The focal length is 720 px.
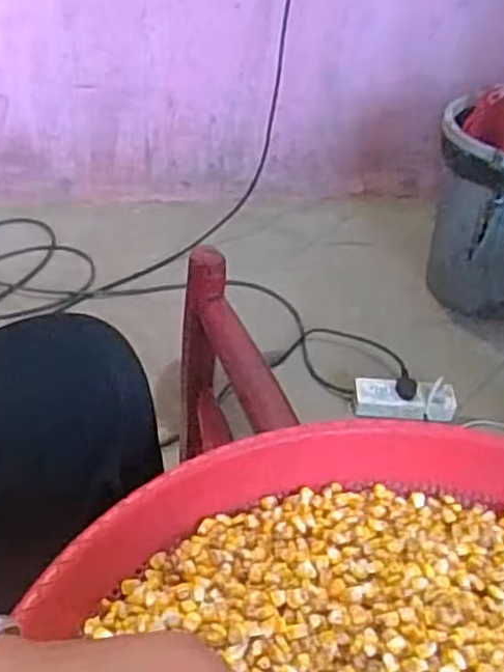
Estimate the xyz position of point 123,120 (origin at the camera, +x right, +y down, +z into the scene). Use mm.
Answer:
(-242, -402, 1399)

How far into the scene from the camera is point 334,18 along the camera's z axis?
1.32 metres

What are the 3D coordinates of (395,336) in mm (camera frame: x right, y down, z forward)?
(253, 3, 1280)

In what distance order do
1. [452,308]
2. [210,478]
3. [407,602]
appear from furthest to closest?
[452,308] → [210,478] → [407,602]

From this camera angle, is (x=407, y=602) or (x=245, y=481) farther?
(x=245, y=481)

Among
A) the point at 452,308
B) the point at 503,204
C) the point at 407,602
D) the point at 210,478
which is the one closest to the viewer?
the point at 407,602

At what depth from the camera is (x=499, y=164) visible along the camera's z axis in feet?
3.57

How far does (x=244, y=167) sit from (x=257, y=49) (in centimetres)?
22.0

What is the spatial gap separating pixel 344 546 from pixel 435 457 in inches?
3.67

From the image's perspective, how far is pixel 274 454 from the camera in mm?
477

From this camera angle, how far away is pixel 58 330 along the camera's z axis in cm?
45.3

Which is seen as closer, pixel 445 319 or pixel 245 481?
pixel 245 481

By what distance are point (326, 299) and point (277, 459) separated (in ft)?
2.88

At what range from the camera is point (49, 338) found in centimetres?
44.9

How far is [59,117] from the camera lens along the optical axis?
1379 mm

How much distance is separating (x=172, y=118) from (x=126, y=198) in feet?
0.60

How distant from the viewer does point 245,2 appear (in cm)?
129.0

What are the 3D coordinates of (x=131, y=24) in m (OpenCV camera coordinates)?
(-0.209, -0.535, 1.296)

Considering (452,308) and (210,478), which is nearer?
(210,478)

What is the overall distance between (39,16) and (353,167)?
0.65 meters

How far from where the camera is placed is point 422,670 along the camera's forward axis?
0.38 metres

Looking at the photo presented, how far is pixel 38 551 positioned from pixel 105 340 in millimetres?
138

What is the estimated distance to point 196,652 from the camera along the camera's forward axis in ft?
0.78
